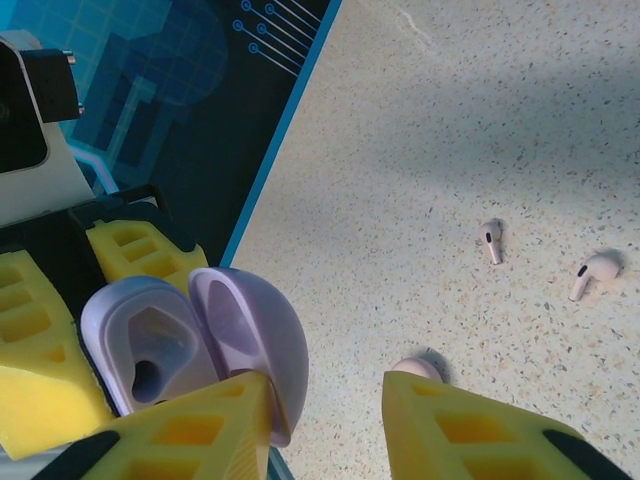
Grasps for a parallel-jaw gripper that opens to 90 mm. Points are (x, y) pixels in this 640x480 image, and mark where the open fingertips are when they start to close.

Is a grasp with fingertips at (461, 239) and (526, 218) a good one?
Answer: Yes

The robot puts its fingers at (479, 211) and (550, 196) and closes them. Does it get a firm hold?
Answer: No

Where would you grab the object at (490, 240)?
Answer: [[469, 229], [525, 255]]

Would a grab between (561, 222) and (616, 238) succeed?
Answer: No

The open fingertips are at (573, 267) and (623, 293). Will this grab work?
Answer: Yes

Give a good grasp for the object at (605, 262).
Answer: [[566, 269], [628, 298]]

